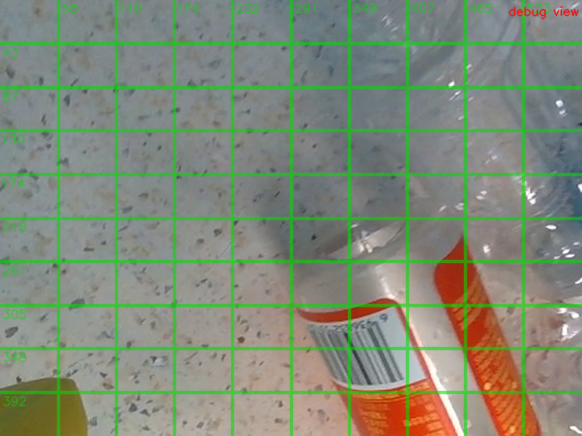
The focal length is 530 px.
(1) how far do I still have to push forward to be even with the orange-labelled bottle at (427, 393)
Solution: 4.3 centimetres
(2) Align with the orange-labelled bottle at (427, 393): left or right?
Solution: right
